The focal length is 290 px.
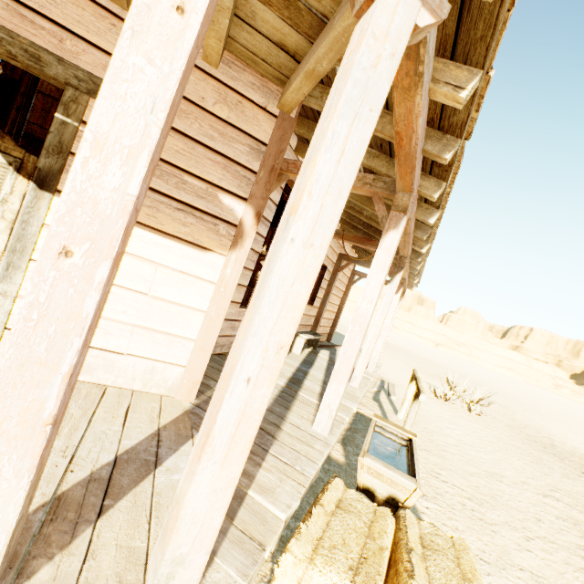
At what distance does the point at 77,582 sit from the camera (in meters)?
1.08

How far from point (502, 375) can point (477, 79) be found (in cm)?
8926

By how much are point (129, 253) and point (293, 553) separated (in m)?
2.31

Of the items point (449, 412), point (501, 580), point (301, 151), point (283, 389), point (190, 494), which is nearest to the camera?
point (190, 494)

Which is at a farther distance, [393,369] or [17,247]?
[393,369]

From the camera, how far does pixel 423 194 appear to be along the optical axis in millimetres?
3076

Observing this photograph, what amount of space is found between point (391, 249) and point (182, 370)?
7.76 feet

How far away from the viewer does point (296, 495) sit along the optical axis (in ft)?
6.47

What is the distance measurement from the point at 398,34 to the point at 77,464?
2.54 metres

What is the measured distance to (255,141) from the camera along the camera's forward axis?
2.61 m

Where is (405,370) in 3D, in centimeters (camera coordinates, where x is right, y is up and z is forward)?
(551, -383, 1416)

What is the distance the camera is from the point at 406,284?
8.79 metres

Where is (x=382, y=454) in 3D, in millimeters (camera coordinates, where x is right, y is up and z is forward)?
(1189, -2133, 3824)

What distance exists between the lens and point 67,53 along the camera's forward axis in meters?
2.05

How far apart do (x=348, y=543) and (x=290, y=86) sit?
10.5 feet

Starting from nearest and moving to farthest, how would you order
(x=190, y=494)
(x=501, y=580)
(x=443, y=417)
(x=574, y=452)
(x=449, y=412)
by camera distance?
(x=190, y=494), (x=501, y=580), (x=443, y=417), (x=449, y=412), (x=574, y=452)

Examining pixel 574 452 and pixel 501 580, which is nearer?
pixel 501 580

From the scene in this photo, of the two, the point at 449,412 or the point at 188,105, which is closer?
the point at 188,105

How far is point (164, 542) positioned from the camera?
44.9 inches

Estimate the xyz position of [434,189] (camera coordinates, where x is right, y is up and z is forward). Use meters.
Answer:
(1.46, 1.05, 2.99)

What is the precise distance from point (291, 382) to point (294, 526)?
2.14m

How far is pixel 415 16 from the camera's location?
1148 millimetres

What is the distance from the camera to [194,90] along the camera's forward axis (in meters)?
2.38
